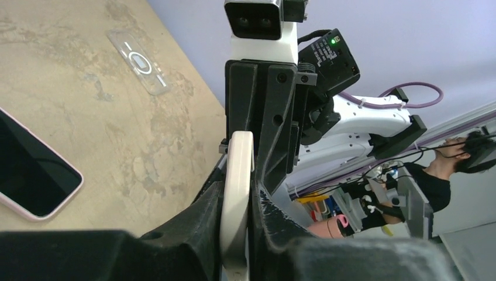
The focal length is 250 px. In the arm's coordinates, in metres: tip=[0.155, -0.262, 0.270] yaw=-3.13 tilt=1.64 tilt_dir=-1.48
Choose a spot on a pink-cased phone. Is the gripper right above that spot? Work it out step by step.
Pink-cased phone: at (16, 206)
Going straight down, the gripper lands: below the image
Gap right in the image ≈ -0.064 m
Gap up in the image ≈ 0.058 m
Image right, in the arm's axes = (cos(yaw), sin(yaw)) = (cos(-3.13), sin(-3.13)) = (-1.000, -0.012)
Image up, in the arm's axes = (-sin(yaw), cos(yaw)) = (0.012, -1.000)
Move = gap right × image right + gap up × image up = -0.064 × (-1.000, -0.012) + 0.058 × (0.012, -1.000) = (0.065, -0.057) m
New position = tip + move = (0.155, -0.262) + (0.065, -0.057) = (0.220, -0.319) m
Length of the move = √(0.065² + (-0.057)²) = 0.086 m
Lined up (within 0.02 m)? 0.086 ≥ 0.02, so no
